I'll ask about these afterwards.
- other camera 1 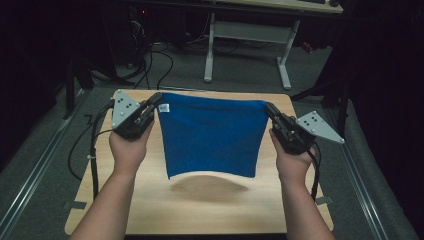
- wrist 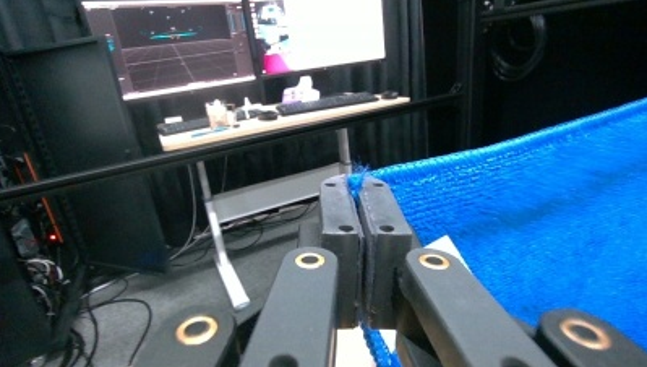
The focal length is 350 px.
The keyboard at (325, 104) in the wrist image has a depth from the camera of 1.47 m.
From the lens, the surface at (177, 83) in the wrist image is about 1.44 m away.
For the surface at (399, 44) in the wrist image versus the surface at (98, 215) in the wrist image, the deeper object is the surface at (399, 44) in the wrist image.
